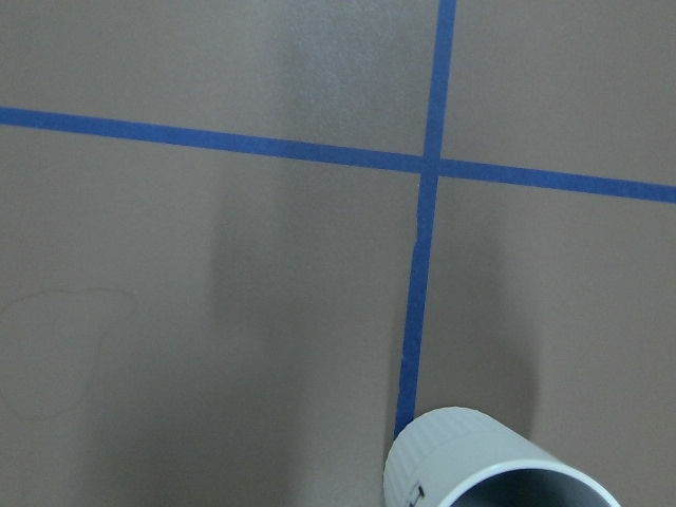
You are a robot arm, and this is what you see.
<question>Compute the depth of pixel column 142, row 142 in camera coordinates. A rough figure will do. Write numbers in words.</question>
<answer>Twenty-seven centimetres</answer>
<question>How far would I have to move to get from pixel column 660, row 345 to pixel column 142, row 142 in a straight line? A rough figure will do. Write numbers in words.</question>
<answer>Thirty-one centimetres</answer>
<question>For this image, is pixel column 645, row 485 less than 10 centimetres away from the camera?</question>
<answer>Nope</answer>
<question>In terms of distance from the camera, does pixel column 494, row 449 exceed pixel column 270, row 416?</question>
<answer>Nope</answer>
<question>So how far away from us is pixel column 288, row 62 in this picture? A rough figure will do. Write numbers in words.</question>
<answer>Twenty-eight centimetres</answer>
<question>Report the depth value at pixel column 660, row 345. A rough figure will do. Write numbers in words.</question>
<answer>Twenty-seven centimetres</answer>
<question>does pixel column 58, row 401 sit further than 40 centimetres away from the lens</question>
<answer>Nope</answer>
